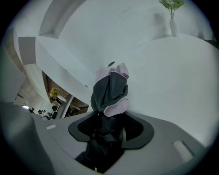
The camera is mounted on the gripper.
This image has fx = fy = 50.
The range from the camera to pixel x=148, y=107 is 0.092 meters.
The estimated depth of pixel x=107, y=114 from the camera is 0.084 meters.
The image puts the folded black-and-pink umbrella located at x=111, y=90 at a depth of 0.091 meters.
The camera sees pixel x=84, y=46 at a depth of 0.360 meters.
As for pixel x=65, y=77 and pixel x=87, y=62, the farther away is pixel x=87, y=62.
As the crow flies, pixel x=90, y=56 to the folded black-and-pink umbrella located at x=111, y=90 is 0.480 meters.
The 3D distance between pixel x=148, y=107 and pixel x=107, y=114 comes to 0.087 meters.
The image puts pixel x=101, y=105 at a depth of 0.085 meters.
